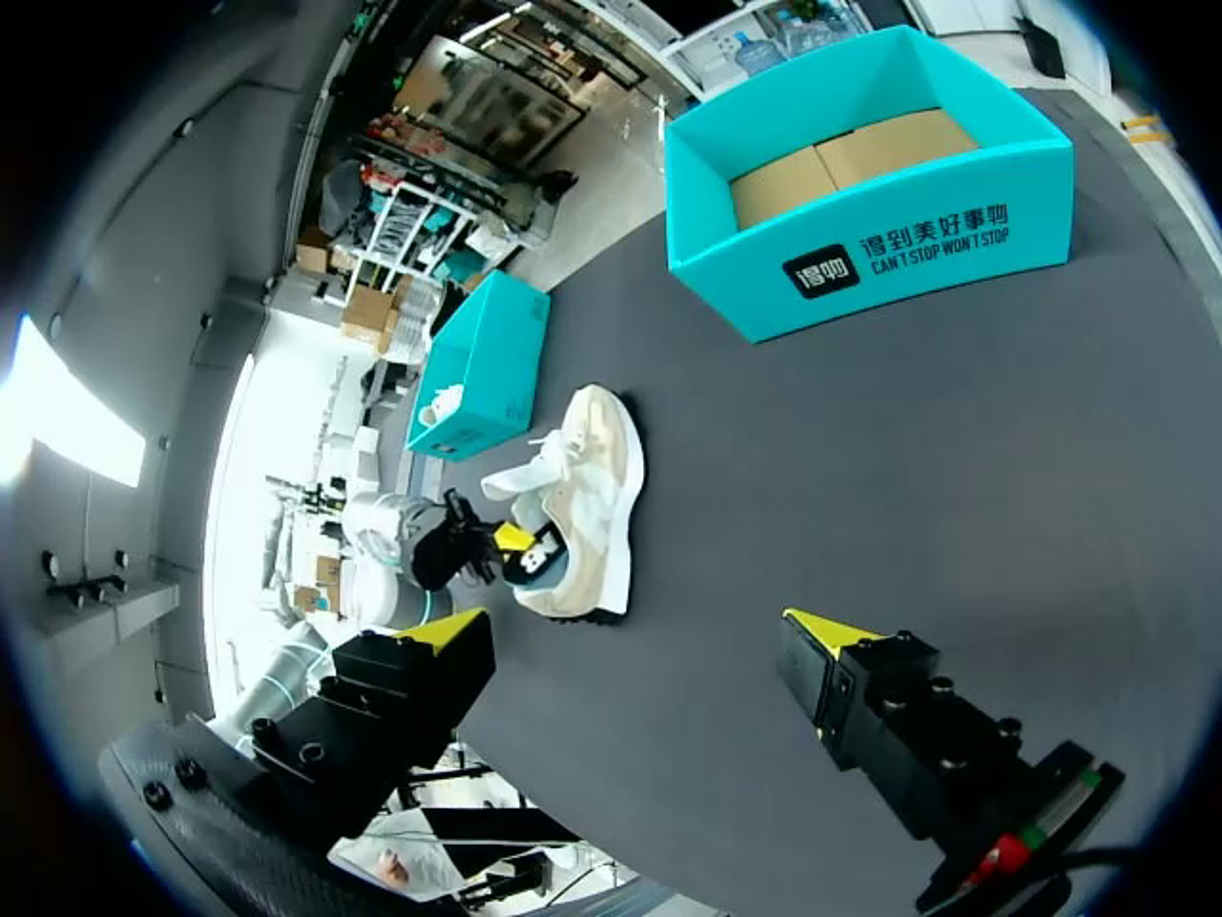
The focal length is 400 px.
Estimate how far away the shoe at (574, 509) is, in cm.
45.4
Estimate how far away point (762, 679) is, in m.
0.314
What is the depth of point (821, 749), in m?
0.254
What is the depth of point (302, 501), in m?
1.334
